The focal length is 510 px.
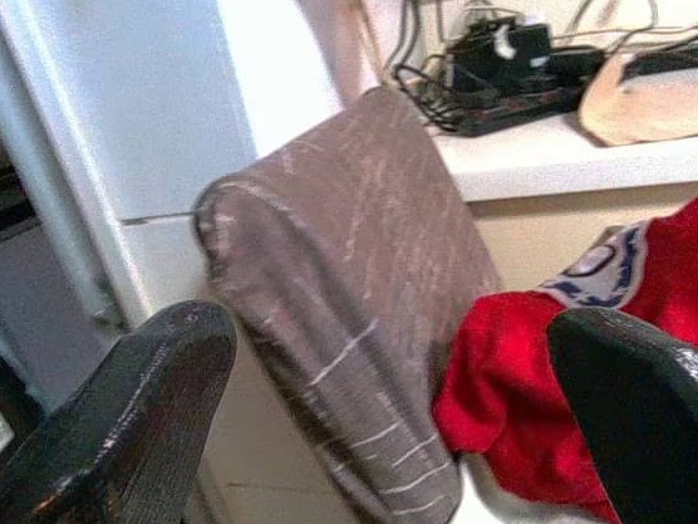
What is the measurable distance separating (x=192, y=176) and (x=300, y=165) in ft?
0.33

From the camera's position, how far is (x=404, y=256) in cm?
36.3

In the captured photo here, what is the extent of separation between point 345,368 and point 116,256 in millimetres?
238

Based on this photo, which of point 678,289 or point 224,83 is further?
point 224,83

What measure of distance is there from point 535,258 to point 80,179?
1.510ft

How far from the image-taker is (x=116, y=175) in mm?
371

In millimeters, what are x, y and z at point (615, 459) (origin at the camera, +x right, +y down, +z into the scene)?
(42, 31, 79)

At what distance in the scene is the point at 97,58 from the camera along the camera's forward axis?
33.6cm

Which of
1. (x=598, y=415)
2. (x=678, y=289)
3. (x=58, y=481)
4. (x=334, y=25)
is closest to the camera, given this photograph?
(x=58, y=481)

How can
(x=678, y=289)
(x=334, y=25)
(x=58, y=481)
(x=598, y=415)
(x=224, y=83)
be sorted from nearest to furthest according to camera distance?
(x=58, y=481)
(x=598, y=415)
(x=678, y=289)
(x=224, y=83)
(x=334, y=25)

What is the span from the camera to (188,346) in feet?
0.25

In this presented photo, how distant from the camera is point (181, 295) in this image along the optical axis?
1.328ft

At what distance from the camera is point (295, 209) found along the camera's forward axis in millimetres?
240

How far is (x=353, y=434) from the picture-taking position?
0.25 meters

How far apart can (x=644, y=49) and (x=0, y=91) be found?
875 millimetres

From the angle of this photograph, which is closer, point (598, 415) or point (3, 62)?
point (598, 415)

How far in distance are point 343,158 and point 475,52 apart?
0.59 meters

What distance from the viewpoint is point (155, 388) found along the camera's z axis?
0.217 ft

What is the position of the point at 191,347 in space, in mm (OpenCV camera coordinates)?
(-24, 13, 78)

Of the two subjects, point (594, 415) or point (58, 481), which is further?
point (594, 415)

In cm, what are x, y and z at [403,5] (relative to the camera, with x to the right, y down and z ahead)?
(8.4, -39.6, 79.7)

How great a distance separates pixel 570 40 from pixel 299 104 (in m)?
0.66

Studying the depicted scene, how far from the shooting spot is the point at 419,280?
0.37 m
